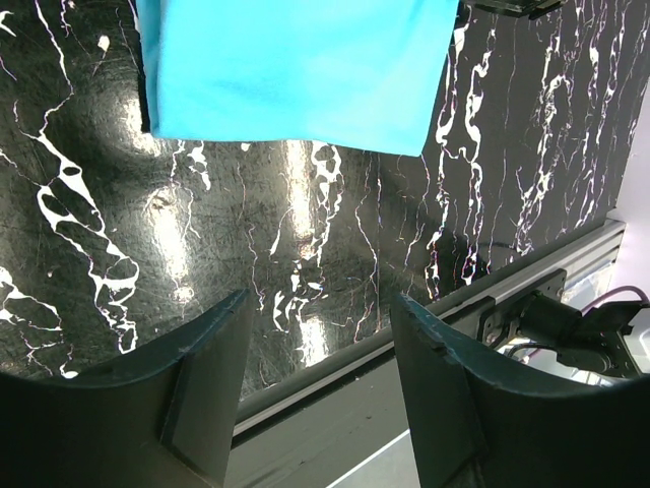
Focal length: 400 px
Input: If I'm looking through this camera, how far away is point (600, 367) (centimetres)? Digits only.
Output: 43.3
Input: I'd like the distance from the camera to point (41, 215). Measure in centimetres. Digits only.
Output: 20.0
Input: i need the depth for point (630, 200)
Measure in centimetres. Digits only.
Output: 67.7
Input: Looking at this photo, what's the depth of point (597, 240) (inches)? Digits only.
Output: 25.5
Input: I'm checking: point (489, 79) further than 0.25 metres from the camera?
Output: yes
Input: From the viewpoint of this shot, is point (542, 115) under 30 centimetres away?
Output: no
